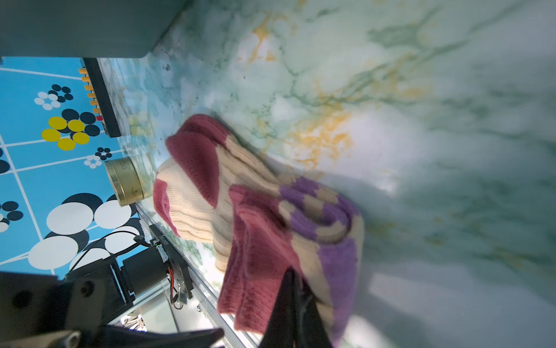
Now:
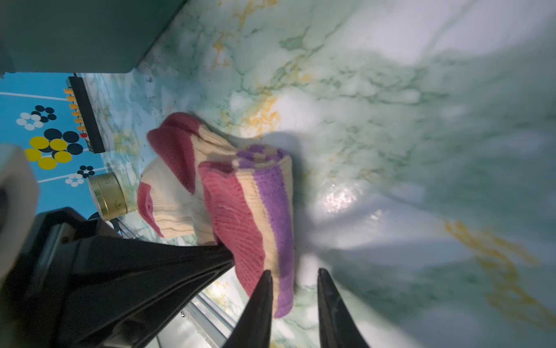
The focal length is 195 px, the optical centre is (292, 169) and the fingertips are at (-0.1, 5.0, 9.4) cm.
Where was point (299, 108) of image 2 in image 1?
[390, 136]
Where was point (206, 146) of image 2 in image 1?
[235, 164]
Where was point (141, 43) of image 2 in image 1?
[158, 24]
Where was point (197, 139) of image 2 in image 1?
[224, 152]
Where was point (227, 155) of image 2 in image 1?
[266, 188]
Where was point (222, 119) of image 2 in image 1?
[258, 128]
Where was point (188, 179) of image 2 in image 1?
[210, 192]
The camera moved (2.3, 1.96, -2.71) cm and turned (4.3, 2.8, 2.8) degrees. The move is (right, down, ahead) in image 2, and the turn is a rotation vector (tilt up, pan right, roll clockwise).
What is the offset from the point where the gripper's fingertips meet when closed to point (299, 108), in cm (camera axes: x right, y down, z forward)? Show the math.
In image 1: (390, 136)
Lens distortion: small
Without the rotation = (390, 136) rotated by (-4.3, -2.8, -2.8) degrees = (376, 147)
Shift in x = 376 - 299 = 77 px
Pixels from centre = 376 - 292 = 84 px
Depth = (focal length · move right - pixels from centre · move ahead) / shift = (195 · 2.3 - 84 · (-2.71)) / 77 = (448.5 - (-227.64)) / 77 = 676.14 / 77 = 8.8 cm
Right of the camera = (x - centre x) · depth / focal length = (299 - 292) · 8.8 / 195 = 0.3 cm
Down from the camera = (y - centre y) · depth / focal length = (108 - 169) · 8.8 / 195 = -2.8 cm
Offset = (right, down, depth) - fingertips = (0.3, -2.8, 8.8) - (-0.1, 5.0, 9.4) = (0.4, -7.8, -0.6) cm
Between the fingers? no
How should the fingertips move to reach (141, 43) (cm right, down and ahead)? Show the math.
In image 1: (158, 24)
Lens distortion: small
Without the rotation = (158, 24) rotated by (-4.3, -2.8, -2.8) degrees = (144, 48)
Shift in y = 48 - 43 = 5 px, too small to triangulate
Depth by eye ≈ 15.1 cm
Right of the camera ≈ -11.8 cm
Down from the camera ≈ -9.2 cm
Offset = (right, down, depth) - fingertips = (-11.8, -9.2, 15.1) - (-0.1, 5.0, 9.4) = (-11.7, -14.2, 5.7) cm
Between the fingers? no
